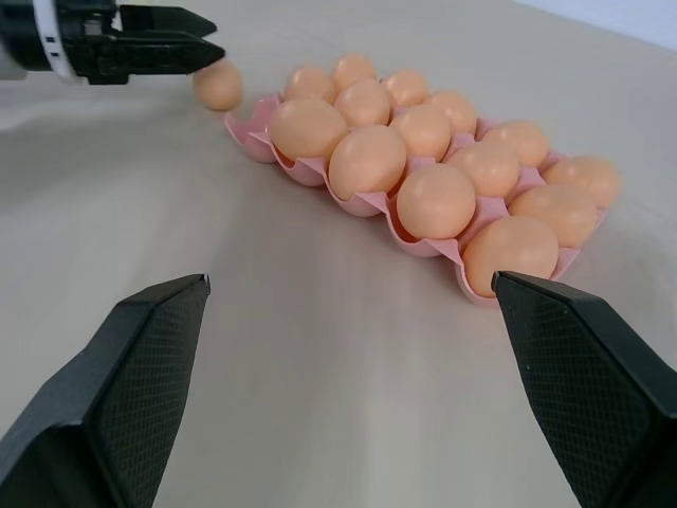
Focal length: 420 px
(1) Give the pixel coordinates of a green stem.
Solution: I don't see any green stem in this image.
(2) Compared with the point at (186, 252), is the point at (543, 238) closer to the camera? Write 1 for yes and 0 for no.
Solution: 1
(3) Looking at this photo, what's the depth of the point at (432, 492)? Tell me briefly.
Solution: 16.0 cm.
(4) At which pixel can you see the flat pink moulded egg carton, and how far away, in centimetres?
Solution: (372, 201), 22.6 cm
